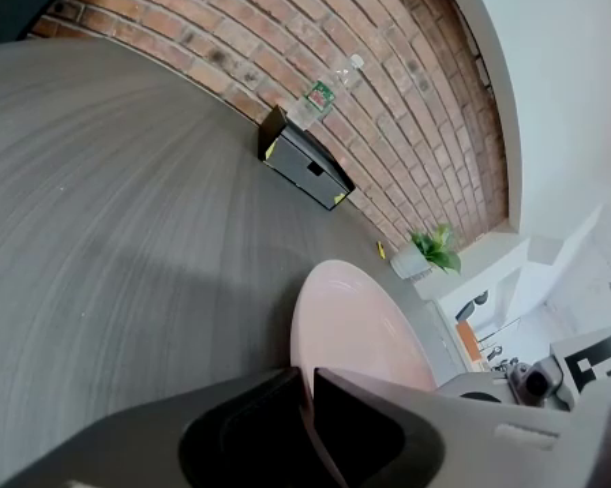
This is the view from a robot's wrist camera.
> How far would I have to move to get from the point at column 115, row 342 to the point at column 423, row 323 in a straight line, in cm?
63.7
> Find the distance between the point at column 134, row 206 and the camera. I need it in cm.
12.4
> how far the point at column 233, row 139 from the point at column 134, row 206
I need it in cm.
27.4
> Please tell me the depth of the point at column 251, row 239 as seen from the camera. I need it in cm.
20.0
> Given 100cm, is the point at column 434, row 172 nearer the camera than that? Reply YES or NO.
YES
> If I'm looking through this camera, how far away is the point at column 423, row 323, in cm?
50.9
